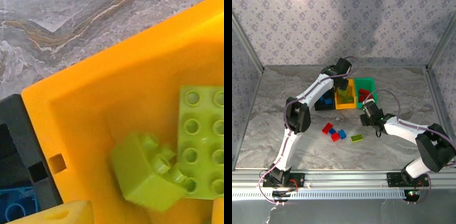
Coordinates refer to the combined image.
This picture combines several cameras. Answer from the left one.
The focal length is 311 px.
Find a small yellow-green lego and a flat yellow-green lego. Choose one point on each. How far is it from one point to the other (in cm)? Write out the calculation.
Small yellow-green lego: pixel (147, 171), depth ≈ 15.0 cm
Flat yellow-green lego: pixel (207, 139), depth ≈ 17.3 cm
Difference across the image ≈ 3.6 cm
Depth difference = 17.3 - 15.0 = 2.3 cm
Total distance = sqrt(difference across the image^2 + depth difference^2) = sqrt(3.6^2 + 2.3^2) = 4.3 cm
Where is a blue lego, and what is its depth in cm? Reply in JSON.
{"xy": [13, 204], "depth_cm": 18.5}
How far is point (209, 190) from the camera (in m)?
0.171
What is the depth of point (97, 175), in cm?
14.3
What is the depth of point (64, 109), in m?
0.136
